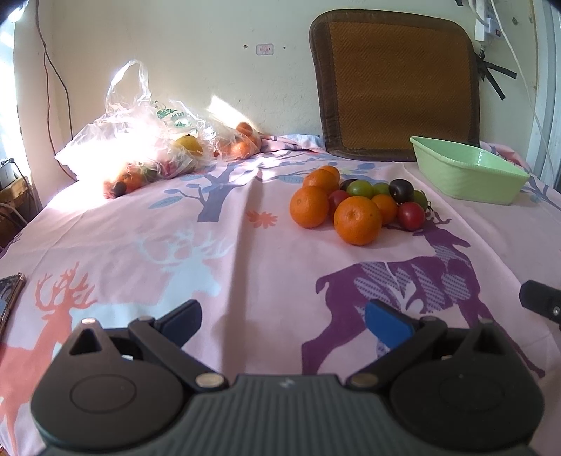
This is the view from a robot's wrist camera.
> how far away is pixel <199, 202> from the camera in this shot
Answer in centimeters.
29.9cm
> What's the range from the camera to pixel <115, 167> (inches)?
14.4in
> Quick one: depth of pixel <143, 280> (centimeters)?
18.9cm
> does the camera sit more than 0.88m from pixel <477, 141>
no
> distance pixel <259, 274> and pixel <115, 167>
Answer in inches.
14.0in
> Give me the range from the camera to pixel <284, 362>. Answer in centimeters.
13.7cm
